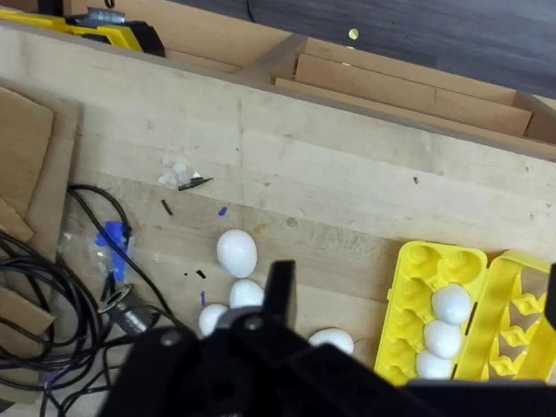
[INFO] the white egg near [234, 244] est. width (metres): 0.04
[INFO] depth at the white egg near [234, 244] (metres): 0.54
